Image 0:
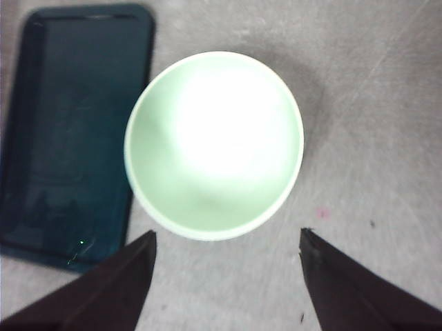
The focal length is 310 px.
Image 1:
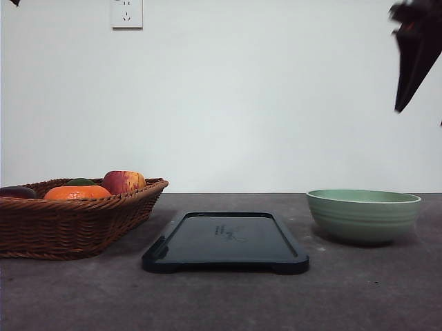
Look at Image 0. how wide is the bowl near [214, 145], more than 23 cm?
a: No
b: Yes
a
